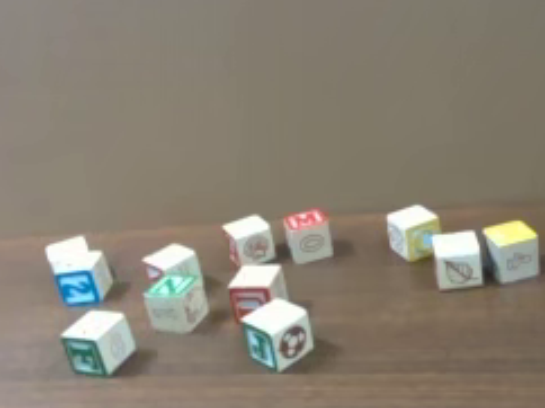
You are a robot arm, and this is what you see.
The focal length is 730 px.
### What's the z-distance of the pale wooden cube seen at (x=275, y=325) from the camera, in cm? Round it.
44 centimeters

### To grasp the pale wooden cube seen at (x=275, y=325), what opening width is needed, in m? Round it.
0.04 meters

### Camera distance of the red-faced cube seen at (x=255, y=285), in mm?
489 millimeters

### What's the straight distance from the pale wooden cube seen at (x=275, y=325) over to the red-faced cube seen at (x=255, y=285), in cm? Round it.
5 centimeters

